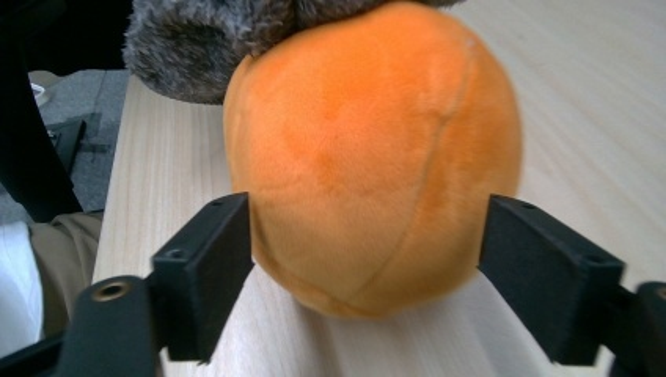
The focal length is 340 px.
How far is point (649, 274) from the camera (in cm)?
16.5
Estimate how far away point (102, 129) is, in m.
1.244
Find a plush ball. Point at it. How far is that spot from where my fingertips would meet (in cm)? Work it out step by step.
Where the fingertips would meet: at (359, 208), depth ~ 11.2 cm
Plush ball: at (373, 121), depth ~ 10.7 cm
Ahead = object depth - fingertip depth = 10.7 - 11.2 = -0.5 cm
Right of the fingertips ~ 0.4 cm
Down from the fingertips ~ -2.7 cm
Distance = sqrt(ahead**2 + right**2 + down**2) = sqrt((-0.5)**2 + 0.4**2 + (-2.7)**2) = 2.8 cm
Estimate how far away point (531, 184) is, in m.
0.202
